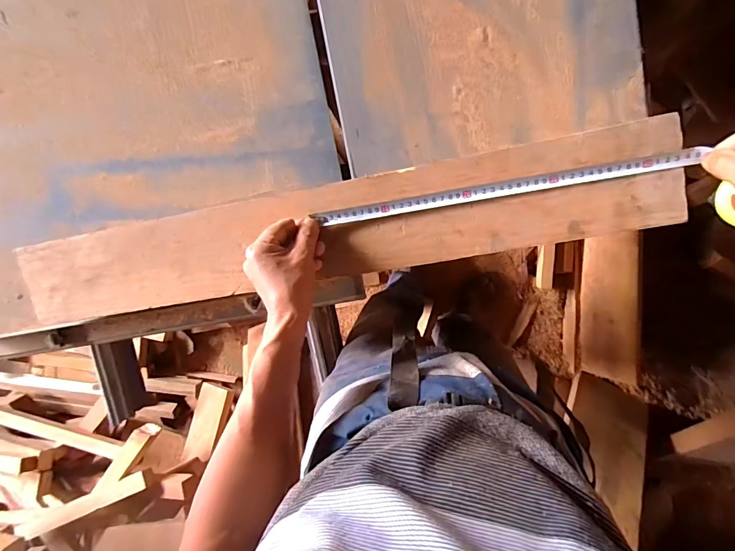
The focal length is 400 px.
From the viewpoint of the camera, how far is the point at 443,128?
556 mm

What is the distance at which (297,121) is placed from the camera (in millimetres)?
582

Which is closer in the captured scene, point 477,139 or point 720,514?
point 477,139

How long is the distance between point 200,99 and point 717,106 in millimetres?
1067

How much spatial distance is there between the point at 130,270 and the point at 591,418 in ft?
3.75

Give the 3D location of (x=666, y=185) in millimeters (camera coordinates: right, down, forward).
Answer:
(334, -100, 436)

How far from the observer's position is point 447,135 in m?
0.56

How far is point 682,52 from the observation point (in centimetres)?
80.4

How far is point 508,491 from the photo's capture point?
0.29 m

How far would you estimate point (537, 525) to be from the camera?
0.851ft

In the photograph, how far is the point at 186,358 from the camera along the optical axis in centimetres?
148.0

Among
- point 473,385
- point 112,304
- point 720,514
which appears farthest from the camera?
point 720,514

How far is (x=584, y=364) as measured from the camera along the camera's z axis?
1.15 meters

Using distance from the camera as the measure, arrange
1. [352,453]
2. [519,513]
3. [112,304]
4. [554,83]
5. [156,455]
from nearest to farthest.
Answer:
[519,513] < [352,453] < [554,83] < [112,304] < [156,455]

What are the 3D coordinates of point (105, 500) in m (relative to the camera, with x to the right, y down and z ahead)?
(-0.758, 0.649, 1.167)

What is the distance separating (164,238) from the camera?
0.56 m

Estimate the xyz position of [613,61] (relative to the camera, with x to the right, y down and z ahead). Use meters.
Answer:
(0.313, -0.273, 0.499)

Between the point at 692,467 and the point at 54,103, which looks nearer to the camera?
the point at 54,103

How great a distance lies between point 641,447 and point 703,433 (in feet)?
0.48

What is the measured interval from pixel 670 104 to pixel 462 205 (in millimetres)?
761

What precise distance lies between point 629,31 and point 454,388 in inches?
19.27

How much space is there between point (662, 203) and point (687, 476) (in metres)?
1.12

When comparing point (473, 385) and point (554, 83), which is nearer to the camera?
point (473, 385)
